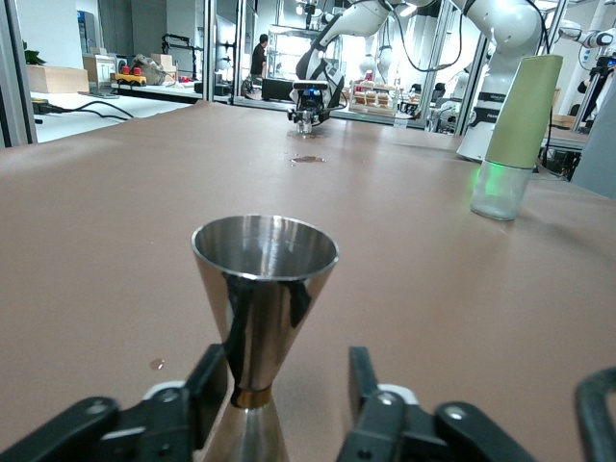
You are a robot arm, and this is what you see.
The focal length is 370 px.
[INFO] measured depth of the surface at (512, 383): 24.5 centimeters.
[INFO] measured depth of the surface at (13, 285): 27.6 centimeters.
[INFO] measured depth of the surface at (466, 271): 39.6 centimeters.
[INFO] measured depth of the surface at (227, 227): 13.6 centimeters.
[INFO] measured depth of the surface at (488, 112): 103.1 centimeters.
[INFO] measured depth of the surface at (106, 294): 28.1 centimeters.
